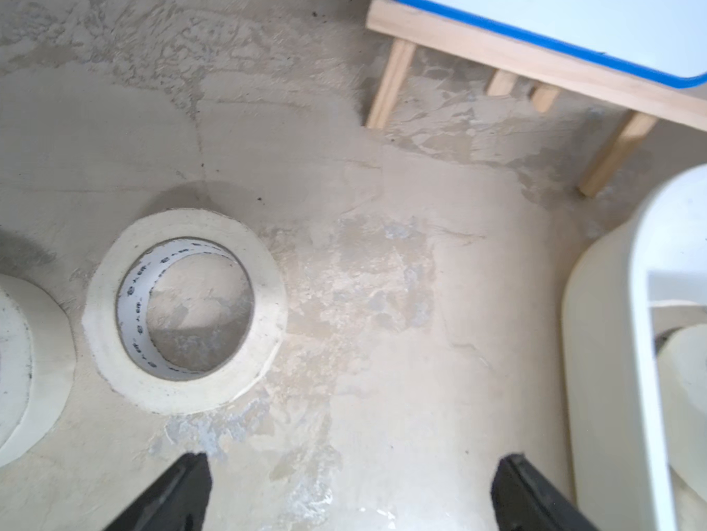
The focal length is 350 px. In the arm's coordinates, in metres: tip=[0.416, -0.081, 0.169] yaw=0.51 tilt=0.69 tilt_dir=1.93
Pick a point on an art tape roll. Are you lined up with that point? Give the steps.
Art tape roll: at (174, 235)
Where the gripper would land, going straight down: (330, 401)
Offset right in the picture ≈ -0.096 m
Offset up in the picture ≈ 0.096 m
Picture right, in the arm's axes = (cos(yaw), sin(yaw)) = (cos(0.51), sin(0.51)) = (0.873, 0.488)
Picture up, in the arm's axes = (-sin(yaw), cos(yaw)) = (-0.488, 0.873)
Move = offset right * picture right + offset up * picture up = -0.096 * (0.873, 0.488) + 0.096 * (-0.488, 0.873) = (-0.131, 0.037) m
New position = tip + move = (0.416, -0.081) + (-0.131, 0.037) = (0.285, -0.044) m
Distance to move = sqrt((-0.131)^2 + 0.037^2) = 0.136 m
Lined up (within 0.02 m)? 0.136 >= 0.02, so no
